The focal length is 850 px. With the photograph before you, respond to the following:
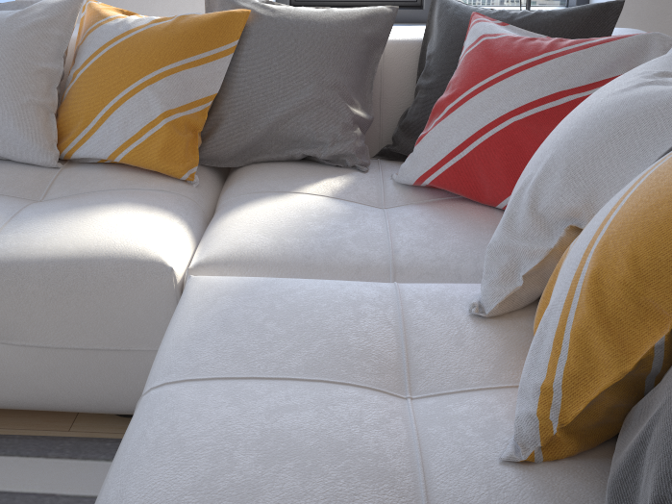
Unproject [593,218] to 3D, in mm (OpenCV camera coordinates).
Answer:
(359, -47, 1216)

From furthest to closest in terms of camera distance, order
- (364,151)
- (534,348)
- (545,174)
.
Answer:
(364,151) → (545,174) → (534,348)

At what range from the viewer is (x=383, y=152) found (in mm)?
2340

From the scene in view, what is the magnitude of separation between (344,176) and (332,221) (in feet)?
1.09

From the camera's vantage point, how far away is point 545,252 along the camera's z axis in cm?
137

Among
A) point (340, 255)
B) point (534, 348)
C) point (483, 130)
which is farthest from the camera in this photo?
point (483, 130)

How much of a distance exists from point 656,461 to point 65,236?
50.4 inches

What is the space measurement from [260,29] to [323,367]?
121 centimetres

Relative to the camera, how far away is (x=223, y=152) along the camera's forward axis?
7.29ft

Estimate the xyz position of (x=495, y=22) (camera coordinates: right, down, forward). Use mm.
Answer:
(397, -572, 2133)

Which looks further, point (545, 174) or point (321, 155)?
point (321, 155)

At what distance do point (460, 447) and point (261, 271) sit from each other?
67 cm

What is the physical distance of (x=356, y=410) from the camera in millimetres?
1191

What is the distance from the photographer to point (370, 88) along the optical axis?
2.31 meters

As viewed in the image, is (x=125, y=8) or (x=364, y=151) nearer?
(x=364, y=151)

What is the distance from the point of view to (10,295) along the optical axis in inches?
66.1

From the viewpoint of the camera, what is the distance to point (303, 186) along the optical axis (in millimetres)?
2066

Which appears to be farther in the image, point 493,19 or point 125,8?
point 125,8

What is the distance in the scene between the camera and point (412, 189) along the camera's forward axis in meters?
2.09

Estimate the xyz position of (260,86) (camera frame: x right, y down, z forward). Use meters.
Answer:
(-0.20, -0.43, 2.19)

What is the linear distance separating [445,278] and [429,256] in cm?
6

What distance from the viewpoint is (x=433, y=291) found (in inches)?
60.3

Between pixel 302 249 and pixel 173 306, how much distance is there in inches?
11.1
